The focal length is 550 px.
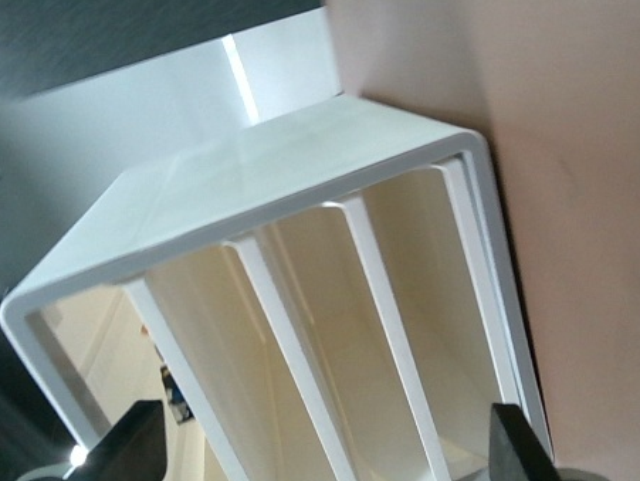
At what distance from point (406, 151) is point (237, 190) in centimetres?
11.4

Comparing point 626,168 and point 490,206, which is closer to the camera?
point 626,168

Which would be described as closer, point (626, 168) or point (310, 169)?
point (626, 168)

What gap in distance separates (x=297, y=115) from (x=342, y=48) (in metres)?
0.122

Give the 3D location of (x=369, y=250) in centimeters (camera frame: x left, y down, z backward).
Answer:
(-3.1, 0.6, -33.6)

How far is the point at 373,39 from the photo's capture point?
50.8 centimetres

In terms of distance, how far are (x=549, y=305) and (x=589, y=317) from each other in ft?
0.146

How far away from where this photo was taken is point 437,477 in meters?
0.408

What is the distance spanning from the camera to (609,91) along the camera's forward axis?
0.659 feet

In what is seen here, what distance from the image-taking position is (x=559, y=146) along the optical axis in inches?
9.84

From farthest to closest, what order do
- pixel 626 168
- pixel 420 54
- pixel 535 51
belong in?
pixel 420 54 > pixel 535 51 > pixel 626 168

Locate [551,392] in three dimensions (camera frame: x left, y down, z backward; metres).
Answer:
(-0.160, 0.105, -0.372)

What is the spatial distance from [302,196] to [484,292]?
5.63 inches

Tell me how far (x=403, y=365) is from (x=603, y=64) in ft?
0.765

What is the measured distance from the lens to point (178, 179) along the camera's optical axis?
46.7cm

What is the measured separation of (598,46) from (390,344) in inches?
8.92

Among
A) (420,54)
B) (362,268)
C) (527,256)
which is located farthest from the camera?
(420,54)

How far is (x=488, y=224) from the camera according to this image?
0.340 m

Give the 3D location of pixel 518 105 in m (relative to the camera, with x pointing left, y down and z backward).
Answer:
(-0.103, -0.070, -0.276)

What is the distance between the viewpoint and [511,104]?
0.931 ft

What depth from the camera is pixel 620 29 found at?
0.601ft

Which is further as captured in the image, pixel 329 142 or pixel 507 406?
pixel 329 142

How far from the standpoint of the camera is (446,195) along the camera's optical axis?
0.356 meters
